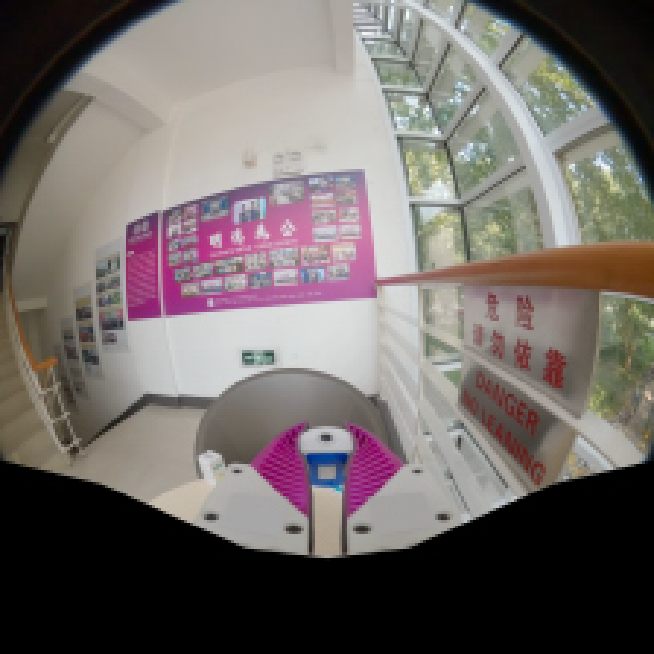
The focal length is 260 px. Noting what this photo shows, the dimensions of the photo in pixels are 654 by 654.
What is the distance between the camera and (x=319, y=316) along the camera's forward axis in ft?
7.445

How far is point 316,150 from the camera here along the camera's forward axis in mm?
2018

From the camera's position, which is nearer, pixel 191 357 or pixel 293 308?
pixel 293 308

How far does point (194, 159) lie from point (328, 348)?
8.352 ft

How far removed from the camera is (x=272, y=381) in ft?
3.804

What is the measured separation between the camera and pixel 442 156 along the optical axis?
79.16 inches

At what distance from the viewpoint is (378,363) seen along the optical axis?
2294 mm

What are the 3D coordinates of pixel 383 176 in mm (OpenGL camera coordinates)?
(522, 1380, -2032)

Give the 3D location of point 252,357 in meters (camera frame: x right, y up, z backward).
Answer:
(-0.717, -0.302, -2.370)

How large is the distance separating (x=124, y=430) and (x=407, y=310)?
313.2 centimetres

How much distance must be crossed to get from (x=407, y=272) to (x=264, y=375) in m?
1.577

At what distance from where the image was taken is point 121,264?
228.1 centimetres

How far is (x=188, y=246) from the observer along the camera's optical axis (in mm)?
2224

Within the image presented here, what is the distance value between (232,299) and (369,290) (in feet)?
4.169

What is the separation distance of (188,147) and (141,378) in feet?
9.344

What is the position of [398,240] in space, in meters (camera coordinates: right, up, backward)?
(0.631, 0.756, -2.123)

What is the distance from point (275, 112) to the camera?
6.410 ft

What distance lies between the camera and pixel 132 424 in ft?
6.571

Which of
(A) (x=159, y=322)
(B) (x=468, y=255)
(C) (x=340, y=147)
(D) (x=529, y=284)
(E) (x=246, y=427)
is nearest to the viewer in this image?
(D) (x=529, y=284)

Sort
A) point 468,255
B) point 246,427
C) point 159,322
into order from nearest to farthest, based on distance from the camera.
point 246,427, point 468,255, point 159,322

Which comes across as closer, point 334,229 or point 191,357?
point 334,229

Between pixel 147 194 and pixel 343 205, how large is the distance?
7.714 feet

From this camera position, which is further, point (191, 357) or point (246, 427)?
point (191, 357)
